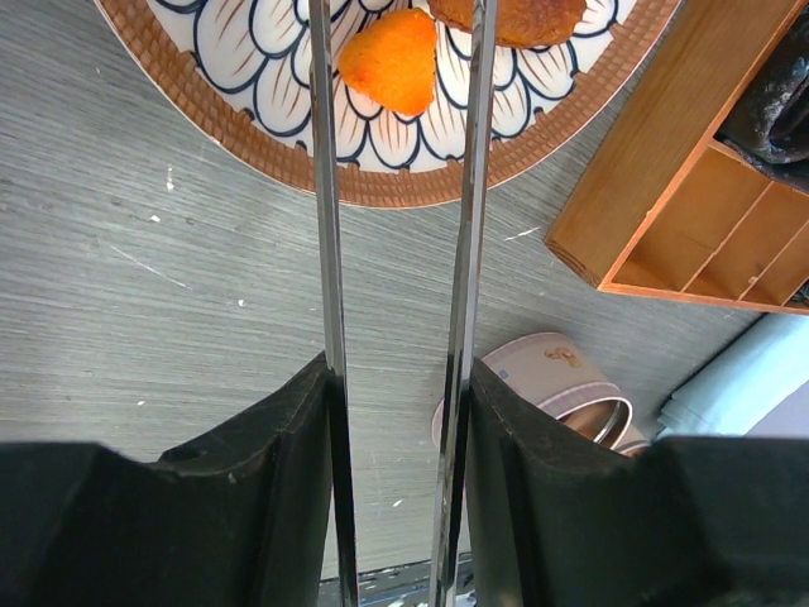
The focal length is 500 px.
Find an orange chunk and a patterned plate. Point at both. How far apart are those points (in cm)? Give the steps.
Orange chunk: at (386, 62), depth ~ 16.4 cm
Patterned plate: at (229, 60), depth ~ 14.7 cm
Gap across the image ~ 4.7 cm
Depth gap = 16.4 - 14.7 = 1.7 cm
Distance = sqrt(gap across the image**2 + depth gap**2) = sqrt(4.7**2 + 1.7**2) = 5.0 cm
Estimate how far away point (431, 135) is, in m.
0.195
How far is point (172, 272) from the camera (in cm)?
20.6
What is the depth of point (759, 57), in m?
0.210
